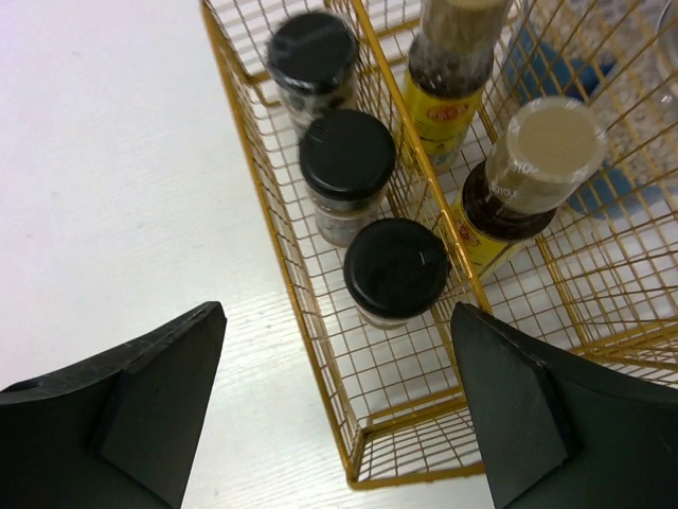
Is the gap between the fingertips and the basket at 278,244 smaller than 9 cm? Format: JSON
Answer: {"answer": true}
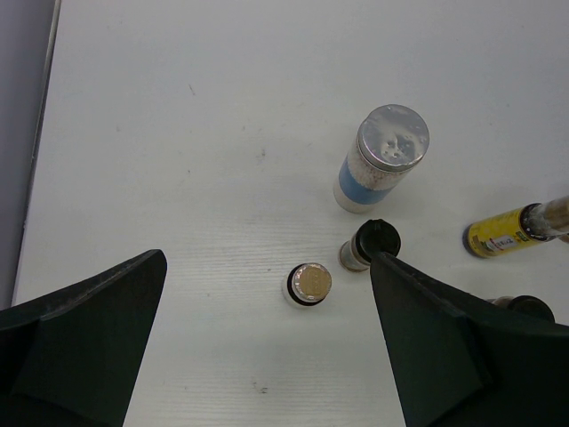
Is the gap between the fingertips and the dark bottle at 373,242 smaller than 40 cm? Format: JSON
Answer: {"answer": true}
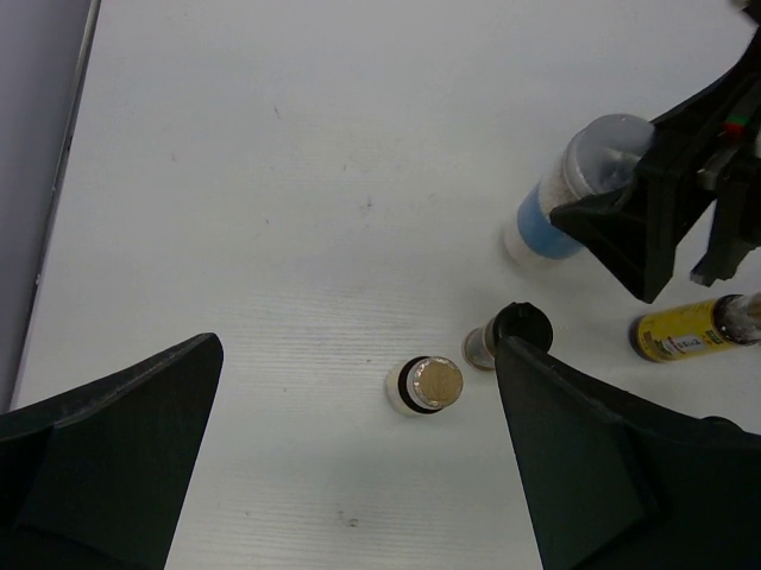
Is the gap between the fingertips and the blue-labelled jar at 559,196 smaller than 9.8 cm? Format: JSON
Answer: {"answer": false}
